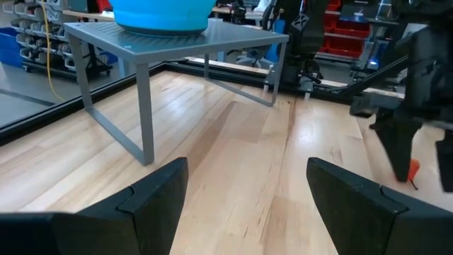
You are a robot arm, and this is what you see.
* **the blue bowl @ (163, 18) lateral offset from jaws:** left: 3.8 in
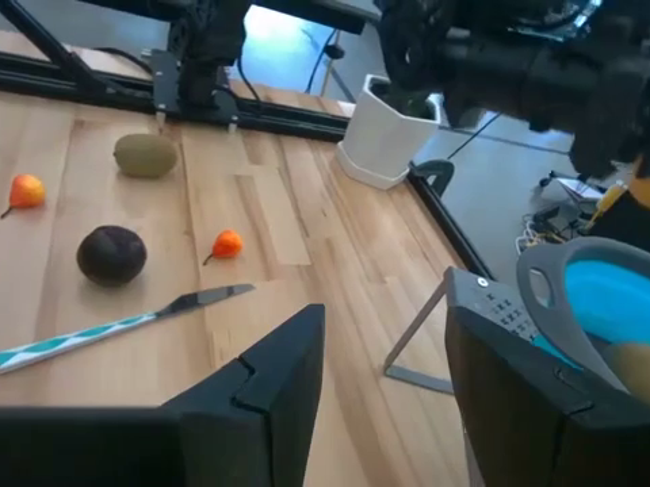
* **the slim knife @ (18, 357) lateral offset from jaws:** left: 10.6 in
